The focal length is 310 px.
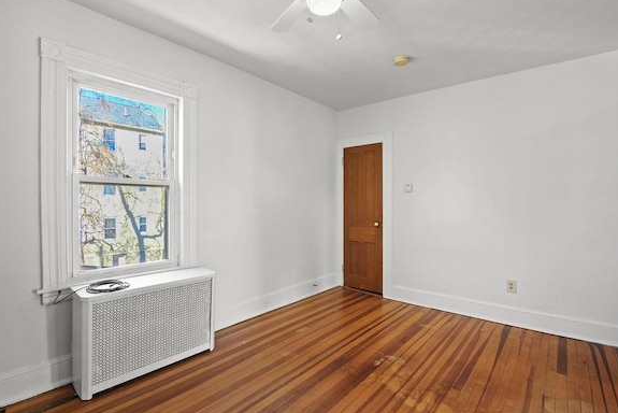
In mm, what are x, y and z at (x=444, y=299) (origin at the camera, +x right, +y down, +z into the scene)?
(1559, 1074, 3611)

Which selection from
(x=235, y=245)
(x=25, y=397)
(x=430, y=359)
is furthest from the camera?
(x=235, y=245)

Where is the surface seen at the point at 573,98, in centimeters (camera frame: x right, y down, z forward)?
(241, -98, 292)

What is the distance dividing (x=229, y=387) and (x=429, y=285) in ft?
8.54

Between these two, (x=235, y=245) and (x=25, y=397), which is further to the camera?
(x=235, y=245)

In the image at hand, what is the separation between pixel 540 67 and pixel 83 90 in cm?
397

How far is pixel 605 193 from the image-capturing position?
2.77 meters

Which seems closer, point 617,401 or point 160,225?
point 617,401

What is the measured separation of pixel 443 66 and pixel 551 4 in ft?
3.36

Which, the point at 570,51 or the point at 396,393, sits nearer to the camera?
the point at 396,393

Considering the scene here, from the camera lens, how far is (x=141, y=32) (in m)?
2.50

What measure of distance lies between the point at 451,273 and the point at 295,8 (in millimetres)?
3109

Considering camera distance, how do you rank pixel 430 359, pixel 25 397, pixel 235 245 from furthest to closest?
pixel 235 245 → pixel 430 359 → pixel 25 397

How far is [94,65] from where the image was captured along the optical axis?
2235 millimetres

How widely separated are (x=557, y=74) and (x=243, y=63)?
2.97 meters

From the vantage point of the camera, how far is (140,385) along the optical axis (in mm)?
2084

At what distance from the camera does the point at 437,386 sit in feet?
6.90

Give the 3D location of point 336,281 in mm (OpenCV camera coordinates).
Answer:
(410, 1101, 4597)

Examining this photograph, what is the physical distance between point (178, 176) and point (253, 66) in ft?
4.35

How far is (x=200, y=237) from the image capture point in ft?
9.47

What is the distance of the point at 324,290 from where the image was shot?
4332 mm

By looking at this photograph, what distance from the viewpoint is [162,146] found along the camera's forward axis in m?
2.73

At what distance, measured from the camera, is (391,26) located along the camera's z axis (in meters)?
2.40
